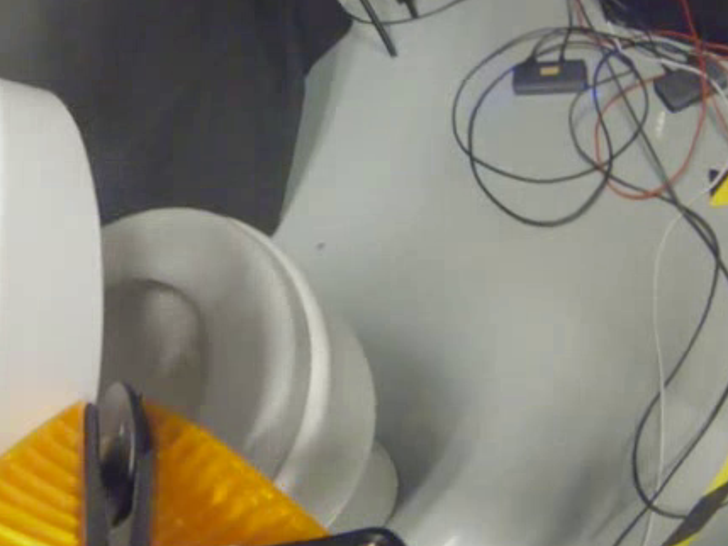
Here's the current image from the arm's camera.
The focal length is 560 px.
<question>please estimate depth for the pale floor at <499, 312>
A) 678 millimeters
B) 1485 millimeters</question>
<answer>A) 678 millimeters</answer>
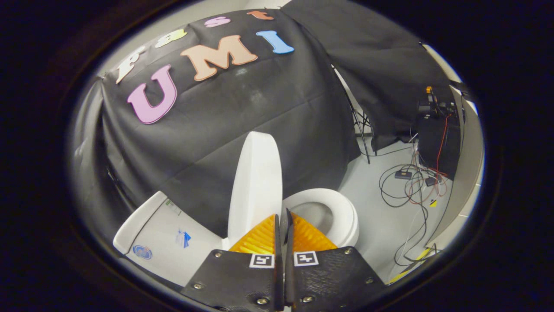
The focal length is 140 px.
<question>please estimate depth for the surface at <226, 109>
A) 966 millimeters
B) 231 millimeters
C) 600 millimeters
D) 372 millimeters</question>
<answer>C) 600 millimeters</answer>
